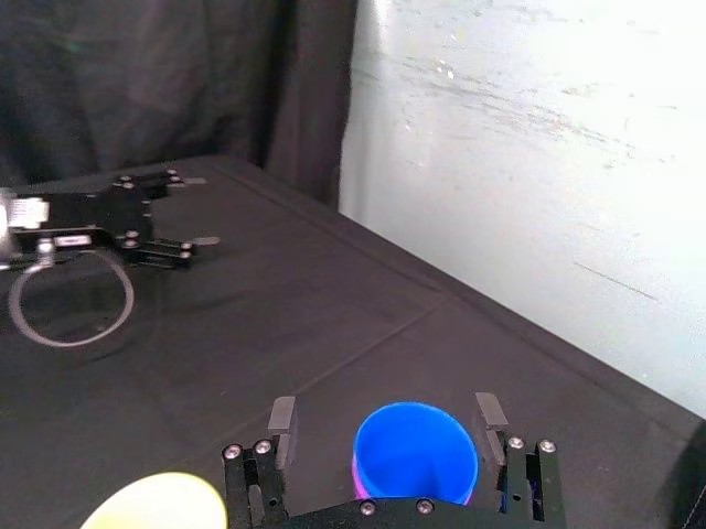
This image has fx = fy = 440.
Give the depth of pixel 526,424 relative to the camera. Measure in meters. 0.356 metres.
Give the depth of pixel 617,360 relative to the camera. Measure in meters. 0.677 metres.
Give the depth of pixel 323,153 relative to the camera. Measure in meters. 0.841 metres.
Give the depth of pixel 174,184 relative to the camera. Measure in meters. 0.407 metres.
